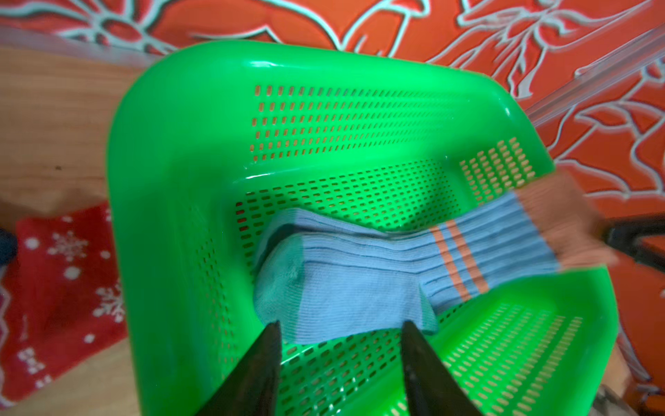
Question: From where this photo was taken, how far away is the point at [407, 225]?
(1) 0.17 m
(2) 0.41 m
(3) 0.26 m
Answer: 3

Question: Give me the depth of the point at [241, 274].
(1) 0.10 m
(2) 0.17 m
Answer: 2

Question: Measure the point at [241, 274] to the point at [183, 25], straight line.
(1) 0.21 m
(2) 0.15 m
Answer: 1

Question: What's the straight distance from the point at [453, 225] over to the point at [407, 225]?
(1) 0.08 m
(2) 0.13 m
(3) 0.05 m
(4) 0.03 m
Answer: 3

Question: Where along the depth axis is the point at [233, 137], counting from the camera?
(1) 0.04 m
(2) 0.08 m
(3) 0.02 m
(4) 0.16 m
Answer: 4

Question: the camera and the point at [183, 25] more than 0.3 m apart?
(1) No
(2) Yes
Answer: 1

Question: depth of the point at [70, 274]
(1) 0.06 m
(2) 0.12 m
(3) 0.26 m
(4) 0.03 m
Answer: 2

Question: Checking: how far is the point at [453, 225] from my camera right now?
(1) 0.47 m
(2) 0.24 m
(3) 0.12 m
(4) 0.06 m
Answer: 2

